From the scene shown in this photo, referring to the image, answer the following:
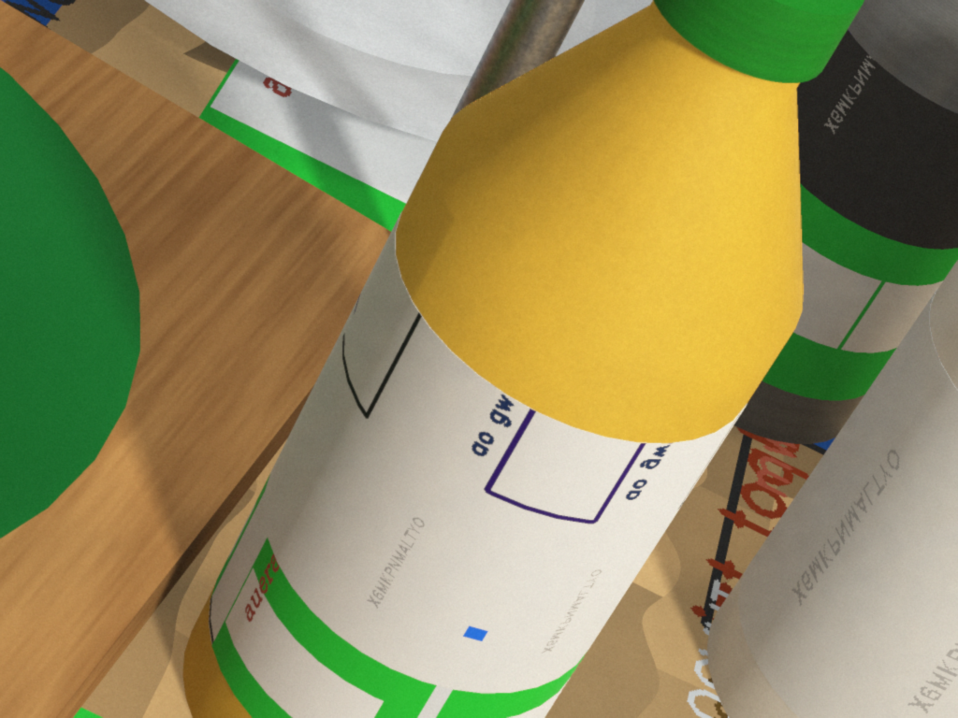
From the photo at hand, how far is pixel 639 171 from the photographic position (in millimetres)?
390

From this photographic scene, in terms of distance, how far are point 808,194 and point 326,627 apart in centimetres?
18.6

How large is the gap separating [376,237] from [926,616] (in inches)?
6.22

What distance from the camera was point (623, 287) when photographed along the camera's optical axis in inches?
15.45

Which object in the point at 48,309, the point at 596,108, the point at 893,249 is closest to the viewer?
the point at 596,108

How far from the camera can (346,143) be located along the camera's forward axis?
0.63 meters

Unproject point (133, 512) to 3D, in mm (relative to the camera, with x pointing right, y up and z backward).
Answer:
(-65, -29, -485)

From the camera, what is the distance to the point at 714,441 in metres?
0.42

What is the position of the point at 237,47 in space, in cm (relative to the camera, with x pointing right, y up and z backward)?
(-5.7, 7.4, -61.3)

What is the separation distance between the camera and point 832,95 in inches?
22.29

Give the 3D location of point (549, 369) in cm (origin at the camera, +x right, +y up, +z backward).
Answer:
(1.1, -0.2, -39.9)

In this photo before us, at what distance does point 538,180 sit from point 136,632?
138mm

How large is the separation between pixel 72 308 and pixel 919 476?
165 mm

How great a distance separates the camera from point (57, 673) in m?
0.45

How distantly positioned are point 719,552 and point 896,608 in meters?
0.08

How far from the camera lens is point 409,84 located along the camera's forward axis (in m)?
0.64

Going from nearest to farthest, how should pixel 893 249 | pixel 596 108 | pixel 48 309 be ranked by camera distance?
1. pixel 596 108
2. pixel 48 309
3. pixel 893 249

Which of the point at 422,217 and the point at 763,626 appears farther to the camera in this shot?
the point at 763,626

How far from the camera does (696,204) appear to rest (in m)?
0.39

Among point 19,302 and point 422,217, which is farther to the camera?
point 19,302

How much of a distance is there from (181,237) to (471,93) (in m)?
0.07

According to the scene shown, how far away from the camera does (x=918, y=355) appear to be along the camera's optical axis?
1.614 feet

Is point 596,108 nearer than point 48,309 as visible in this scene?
Yes
